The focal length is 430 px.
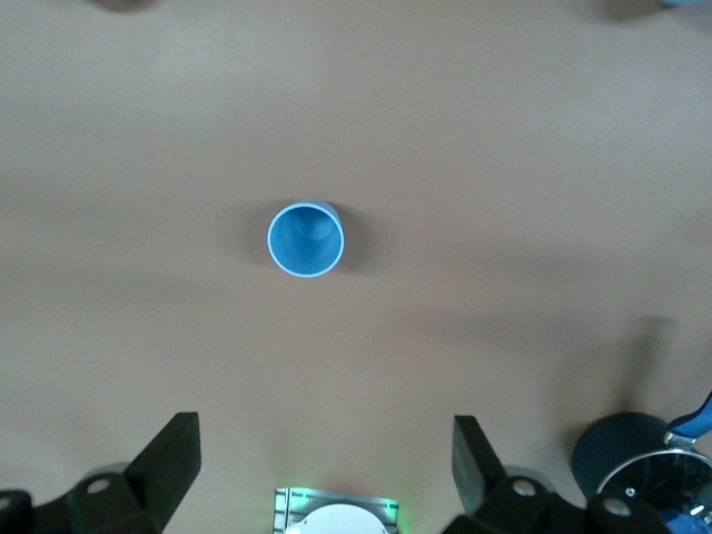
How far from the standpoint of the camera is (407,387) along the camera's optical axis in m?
0.614

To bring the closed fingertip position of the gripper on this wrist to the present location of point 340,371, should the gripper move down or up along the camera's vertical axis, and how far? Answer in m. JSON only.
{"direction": "down", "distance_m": 0.085}

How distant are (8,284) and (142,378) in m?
0.221

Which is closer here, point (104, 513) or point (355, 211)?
point (104, 513)

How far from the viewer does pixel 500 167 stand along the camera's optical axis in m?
0.516

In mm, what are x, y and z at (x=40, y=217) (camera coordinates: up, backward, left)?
(67, -555, 414)

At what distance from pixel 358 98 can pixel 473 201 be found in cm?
18.5

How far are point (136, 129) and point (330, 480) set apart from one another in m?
0.569

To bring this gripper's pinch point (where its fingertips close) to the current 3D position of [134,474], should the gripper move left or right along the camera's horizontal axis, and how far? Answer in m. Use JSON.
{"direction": "left", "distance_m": 0.049}

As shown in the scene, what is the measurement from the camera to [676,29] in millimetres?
464

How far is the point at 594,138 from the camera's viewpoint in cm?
50.1

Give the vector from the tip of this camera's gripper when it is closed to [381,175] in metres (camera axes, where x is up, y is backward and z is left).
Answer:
(0.173, -0.360, -0.038)

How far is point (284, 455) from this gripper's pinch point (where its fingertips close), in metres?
0.555

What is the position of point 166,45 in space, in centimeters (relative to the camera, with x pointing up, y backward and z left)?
(25.6, -48.7, 22.0)

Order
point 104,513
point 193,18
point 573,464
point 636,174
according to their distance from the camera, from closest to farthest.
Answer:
point 104,513
point 193,18
point 636,174
point 573,464

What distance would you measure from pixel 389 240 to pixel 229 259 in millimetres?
211

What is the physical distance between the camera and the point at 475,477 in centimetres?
11.9

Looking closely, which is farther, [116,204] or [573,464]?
[573,464]

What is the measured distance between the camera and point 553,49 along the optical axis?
1.555 ft

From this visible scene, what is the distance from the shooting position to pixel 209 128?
0.514 meters

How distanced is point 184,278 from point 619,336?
0.591m

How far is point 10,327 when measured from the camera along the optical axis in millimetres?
608

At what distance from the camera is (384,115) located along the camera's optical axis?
0.502 metres

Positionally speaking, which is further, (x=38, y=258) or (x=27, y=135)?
(x=38, y=258)

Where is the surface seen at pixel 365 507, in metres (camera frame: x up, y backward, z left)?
(-0.383, -0.685, -0.011)

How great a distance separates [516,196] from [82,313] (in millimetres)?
602

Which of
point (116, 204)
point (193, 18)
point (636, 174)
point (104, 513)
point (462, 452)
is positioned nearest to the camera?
point (104, 513)
